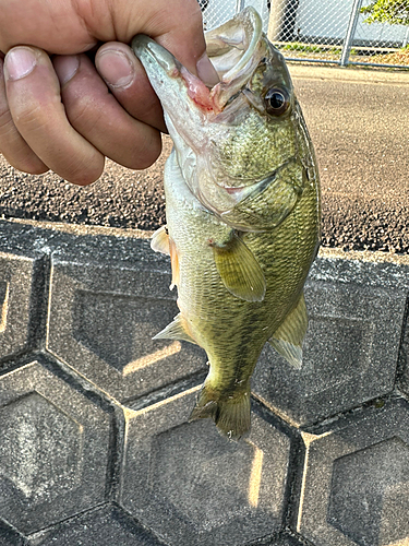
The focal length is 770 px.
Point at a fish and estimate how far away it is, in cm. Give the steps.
Location: (237, 210)
Endpoints: (230, 20), (243, 432)
Size in pixels = sqrt((243 - 230)**2 + (432 - 20)**2) = 412 px
Real size ~ 21.5 cm
Distance from the camera = focal length * real size / size in pixels = 770 * 21.5 / 412 = 40.2 cm
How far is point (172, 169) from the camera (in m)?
0.402
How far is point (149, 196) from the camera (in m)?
0.598
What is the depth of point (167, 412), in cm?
52.3
